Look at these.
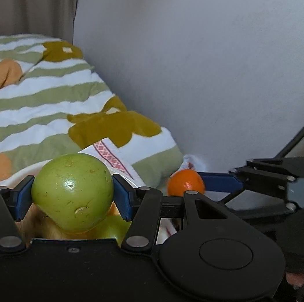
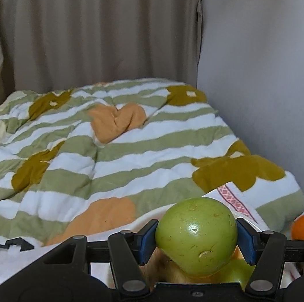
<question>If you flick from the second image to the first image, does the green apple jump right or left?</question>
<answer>left</answer>
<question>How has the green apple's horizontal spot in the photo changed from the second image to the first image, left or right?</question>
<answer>left</answer>
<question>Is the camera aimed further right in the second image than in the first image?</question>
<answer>no</answer>
